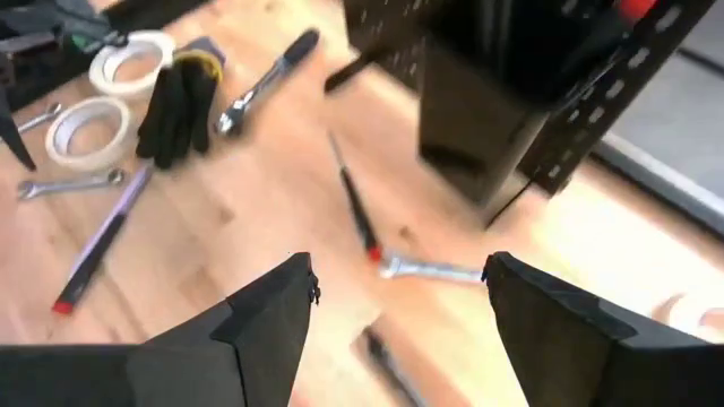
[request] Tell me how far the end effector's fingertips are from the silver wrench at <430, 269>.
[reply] 25.2 centimetres
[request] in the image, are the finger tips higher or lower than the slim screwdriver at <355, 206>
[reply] lower
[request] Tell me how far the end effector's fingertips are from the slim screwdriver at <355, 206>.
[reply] 27.9 centimetres
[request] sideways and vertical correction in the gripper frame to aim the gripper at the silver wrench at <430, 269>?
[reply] 4.8 centimetres right, 12.7 centimetres down
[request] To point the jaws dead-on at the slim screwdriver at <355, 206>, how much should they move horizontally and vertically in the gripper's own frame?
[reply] 2.5 centimetres left, 8.2 centimetres down
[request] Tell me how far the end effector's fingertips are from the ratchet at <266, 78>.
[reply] 42.0 centimetres
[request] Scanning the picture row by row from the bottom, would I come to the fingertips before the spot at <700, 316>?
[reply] no
